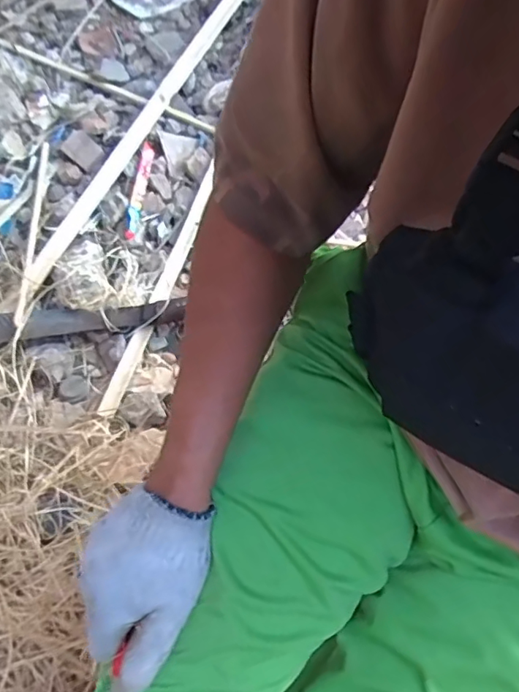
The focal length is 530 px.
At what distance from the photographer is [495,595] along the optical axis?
1.319 feet

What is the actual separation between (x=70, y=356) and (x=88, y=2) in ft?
2.253

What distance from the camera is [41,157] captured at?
906mm

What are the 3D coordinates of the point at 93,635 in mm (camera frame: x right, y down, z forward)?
(-121, 212, 366)

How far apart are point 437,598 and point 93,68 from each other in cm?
97.9

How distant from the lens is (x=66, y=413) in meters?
0.735

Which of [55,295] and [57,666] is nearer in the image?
[57,666]

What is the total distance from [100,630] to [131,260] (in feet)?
1.860

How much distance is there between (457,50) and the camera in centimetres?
20.5

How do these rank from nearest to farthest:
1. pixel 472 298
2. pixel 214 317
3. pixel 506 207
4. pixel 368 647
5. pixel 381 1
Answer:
pixel 506 207 → pixel 472 298 → pixel 381 1 → pixel 214 317 → pixel 368 647

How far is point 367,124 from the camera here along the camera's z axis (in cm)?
29.6

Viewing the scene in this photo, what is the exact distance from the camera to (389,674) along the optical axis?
16.30 inches

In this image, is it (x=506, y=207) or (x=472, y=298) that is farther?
(x=472, y=298)

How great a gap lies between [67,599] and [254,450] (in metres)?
0.377

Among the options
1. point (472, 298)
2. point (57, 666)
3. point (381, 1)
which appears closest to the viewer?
point (472, 298)

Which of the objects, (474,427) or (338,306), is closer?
(474,427)

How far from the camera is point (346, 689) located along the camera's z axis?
1.404ft

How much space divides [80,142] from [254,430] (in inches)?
27.39

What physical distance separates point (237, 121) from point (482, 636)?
0.413 meters

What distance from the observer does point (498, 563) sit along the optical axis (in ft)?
1.267

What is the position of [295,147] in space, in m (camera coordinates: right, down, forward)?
(0.020, -0.109, 0.306)

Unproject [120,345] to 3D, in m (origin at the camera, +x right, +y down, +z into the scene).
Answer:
(-0.205, 0.003, 0.777)

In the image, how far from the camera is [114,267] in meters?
0.800
